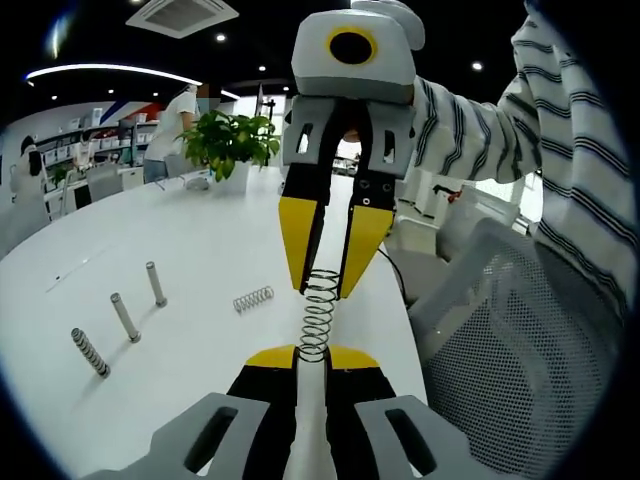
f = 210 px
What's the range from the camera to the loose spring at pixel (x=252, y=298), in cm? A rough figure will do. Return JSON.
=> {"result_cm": 25}
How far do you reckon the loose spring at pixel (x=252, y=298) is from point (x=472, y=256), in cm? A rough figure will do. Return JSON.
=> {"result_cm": 28}
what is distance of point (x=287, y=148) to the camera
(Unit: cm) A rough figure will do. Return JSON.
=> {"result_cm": 12}
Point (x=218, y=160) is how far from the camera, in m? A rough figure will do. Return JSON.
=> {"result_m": 0.61}
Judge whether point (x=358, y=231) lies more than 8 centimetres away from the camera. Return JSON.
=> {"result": true}
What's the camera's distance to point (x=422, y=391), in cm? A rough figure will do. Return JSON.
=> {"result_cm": 15}
